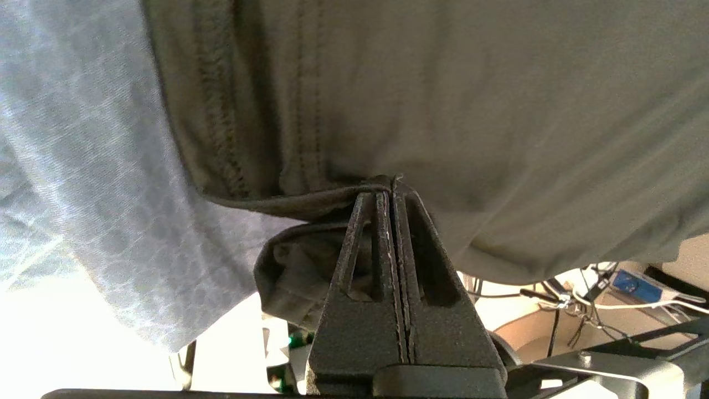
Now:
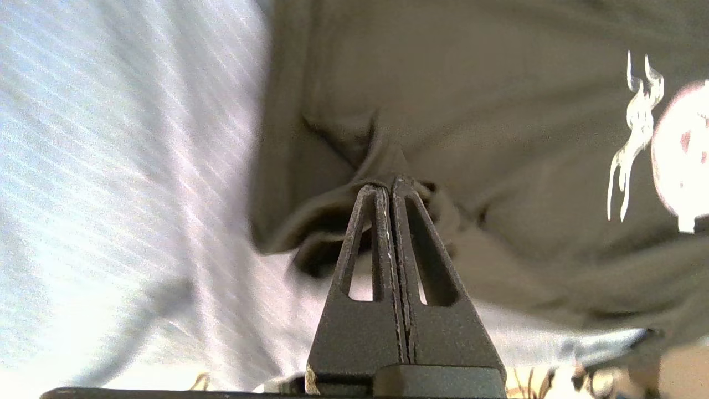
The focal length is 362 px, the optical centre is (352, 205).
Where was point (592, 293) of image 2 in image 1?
[682, 165]
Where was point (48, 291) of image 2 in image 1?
out of view
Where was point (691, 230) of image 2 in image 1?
out of view
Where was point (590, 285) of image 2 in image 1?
[682, 154]
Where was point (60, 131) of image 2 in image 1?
out of view
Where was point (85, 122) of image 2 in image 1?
out of view
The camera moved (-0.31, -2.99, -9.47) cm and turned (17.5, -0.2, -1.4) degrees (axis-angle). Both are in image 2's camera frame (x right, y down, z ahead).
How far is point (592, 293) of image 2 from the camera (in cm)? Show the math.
In image 1: (682, 165)
Lens distortion: small
Without the rotation = (682, 165) rotated by (-17.5, 0.2, 1.4) degrees = (689, 285)
Shift in x = 689 - 592 = 97 px
Pixels from centre = 689 - 352 = 337 px
Depth = (focal length * move right - pixels from centre * move ahead) / shift = (362 * (-0.31) - 337 * (-9.47)) / 97 = (-112.22 - (-3191.39)) / 97 = 3079.17 / 97 = 31.7 cm
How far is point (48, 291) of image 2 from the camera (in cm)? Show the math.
In image 1: out of view, so can't triangulate
Estimated depth ~ 17.6 cm
